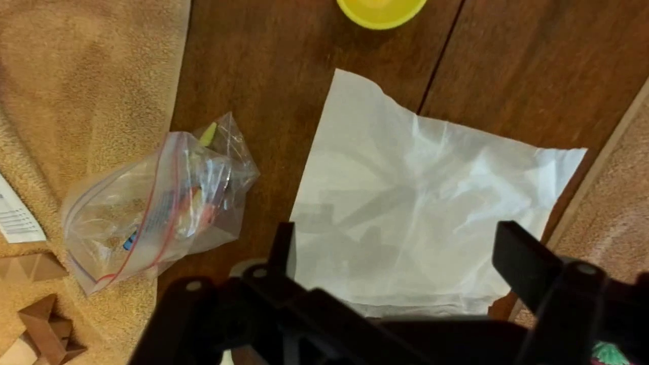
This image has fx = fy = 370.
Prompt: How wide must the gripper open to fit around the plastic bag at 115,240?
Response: 7.0 cm.

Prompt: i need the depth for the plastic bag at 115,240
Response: 28.5 cm.

